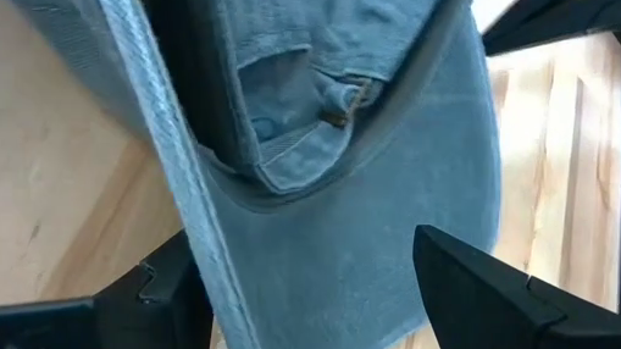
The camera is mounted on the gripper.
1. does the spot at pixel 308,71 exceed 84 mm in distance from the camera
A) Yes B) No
A
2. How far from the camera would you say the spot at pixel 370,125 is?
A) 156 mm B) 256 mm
A
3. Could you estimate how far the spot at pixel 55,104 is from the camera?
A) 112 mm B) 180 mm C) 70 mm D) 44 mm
A
